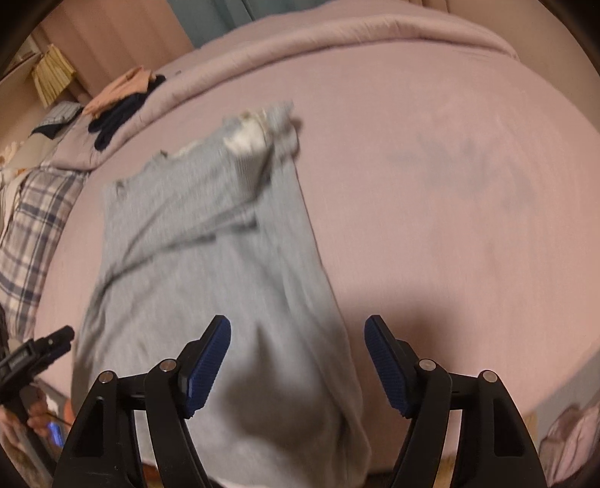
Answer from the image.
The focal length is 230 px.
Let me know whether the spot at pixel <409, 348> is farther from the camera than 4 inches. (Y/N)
N
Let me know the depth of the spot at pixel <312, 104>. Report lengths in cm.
I'd estimate 29.5 centimetres.
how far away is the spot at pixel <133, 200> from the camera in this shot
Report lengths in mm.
Approximately 255 millimetres.
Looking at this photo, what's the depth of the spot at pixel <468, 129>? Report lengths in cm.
Roughly 19.4 centimetres.
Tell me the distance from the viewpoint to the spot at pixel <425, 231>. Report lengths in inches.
It's 6.2 inches away.
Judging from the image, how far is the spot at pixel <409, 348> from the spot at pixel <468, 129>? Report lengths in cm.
Straight line: 25.9 centimetres.
